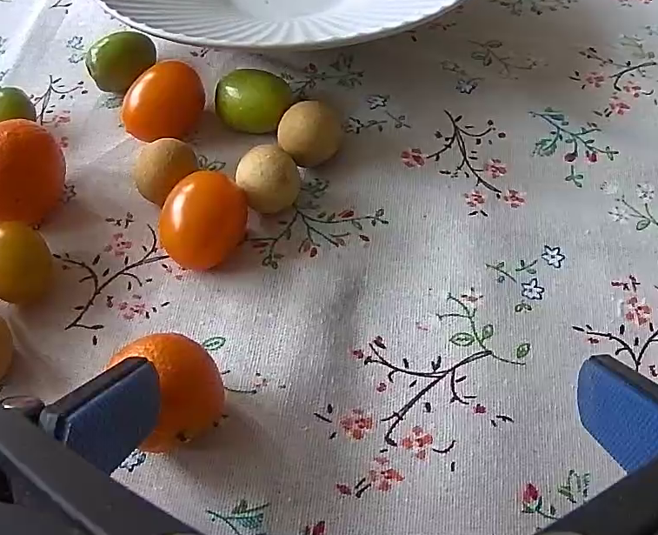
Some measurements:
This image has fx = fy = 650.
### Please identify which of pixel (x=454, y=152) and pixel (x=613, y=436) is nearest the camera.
pixel (x=613, y=436)

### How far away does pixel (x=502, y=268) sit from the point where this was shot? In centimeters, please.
23.3

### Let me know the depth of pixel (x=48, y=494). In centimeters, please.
6.6

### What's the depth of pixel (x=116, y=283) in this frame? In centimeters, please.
22.8

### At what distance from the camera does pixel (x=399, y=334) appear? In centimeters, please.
22.1

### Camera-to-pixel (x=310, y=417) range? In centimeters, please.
19.9

